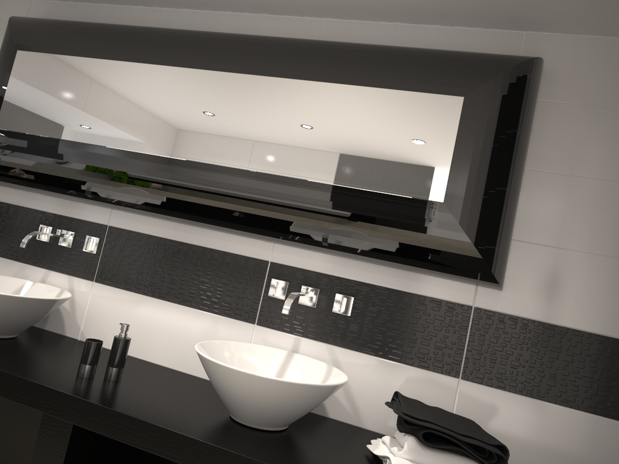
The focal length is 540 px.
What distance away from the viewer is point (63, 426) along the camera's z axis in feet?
5.70

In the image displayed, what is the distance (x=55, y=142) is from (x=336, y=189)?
135cm

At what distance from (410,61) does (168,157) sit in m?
1.06

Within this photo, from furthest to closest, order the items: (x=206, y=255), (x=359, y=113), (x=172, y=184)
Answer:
(x=206, y=255) > (x=172, y=184) > (x=359, y=113)

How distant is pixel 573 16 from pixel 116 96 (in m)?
1.88

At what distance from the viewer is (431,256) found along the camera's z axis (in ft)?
6.36

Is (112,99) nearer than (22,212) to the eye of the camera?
Yes

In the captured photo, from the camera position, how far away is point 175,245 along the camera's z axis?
2.47 metres

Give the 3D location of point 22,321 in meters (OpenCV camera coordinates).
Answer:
(-1.19, 0.45, 2.22)

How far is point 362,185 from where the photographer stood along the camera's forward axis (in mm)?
1984

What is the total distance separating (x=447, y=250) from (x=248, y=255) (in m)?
0.89

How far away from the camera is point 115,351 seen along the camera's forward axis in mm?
2000

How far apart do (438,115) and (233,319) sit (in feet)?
3.95

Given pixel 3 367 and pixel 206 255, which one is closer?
pixel 3 367

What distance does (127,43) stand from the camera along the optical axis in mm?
2417

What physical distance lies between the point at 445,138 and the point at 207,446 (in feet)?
4.22

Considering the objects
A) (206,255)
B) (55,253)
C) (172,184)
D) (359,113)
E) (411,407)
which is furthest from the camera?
(55,253)

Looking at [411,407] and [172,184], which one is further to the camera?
[172,184]

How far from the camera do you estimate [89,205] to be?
8.66 feet

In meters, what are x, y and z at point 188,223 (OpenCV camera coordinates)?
(-0.54, 0.04, 2.38)

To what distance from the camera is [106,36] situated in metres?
2.47

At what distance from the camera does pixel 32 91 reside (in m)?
2.51

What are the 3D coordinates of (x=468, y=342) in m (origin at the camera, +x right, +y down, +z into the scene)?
(0.60, 0.49, 2.04)
